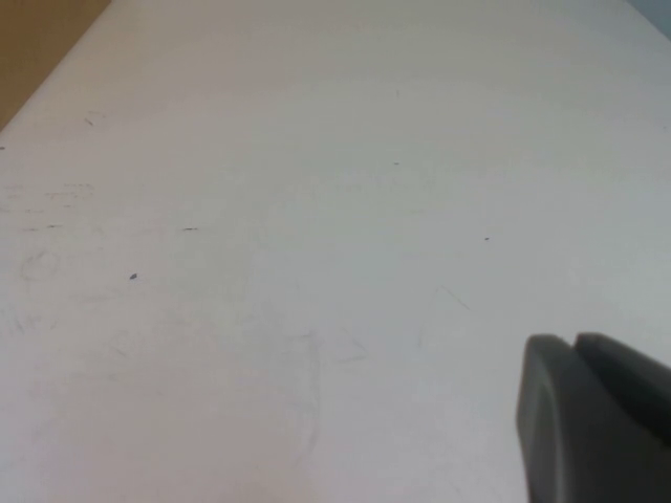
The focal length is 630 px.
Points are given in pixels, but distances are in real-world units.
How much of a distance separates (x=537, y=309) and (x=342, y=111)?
22.3cm

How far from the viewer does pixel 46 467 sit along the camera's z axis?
0.803ft

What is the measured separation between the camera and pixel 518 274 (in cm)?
32.6

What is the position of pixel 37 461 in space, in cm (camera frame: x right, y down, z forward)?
(-11.2, 7.9, 24.7)

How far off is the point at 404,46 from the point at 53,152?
302 mm

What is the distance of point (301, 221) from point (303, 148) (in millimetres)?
82

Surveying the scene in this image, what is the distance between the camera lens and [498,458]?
0.808 ft

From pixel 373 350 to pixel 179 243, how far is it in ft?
0.420

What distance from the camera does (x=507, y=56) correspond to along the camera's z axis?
0.532 metres

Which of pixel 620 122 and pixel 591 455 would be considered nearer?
pixel 591 455

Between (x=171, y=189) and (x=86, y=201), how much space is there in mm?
49

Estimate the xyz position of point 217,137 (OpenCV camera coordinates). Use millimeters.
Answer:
(-75, -83, 434)

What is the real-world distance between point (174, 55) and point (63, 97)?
0.105 m

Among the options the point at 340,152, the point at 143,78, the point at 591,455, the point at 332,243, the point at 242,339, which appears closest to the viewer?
the point at 591,455

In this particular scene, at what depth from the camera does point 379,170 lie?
40.2cm

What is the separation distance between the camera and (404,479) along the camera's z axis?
0.785ft

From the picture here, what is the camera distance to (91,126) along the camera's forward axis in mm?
447

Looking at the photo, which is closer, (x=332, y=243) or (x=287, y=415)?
(x=287, y=415)

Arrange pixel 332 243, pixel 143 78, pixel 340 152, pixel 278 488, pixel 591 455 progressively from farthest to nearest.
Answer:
pixel 143 78 > pixel 340 152 > pixel 332 243 > pixel 278 488 > pixel 591 455

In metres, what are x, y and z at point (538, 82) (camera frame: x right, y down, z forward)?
(0.164, -0.137, 0.494)

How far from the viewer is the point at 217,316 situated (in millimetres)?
304

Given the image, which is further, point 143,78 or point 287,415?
point 143,78

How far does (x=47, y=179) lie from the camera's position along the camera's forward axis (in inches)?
15.58
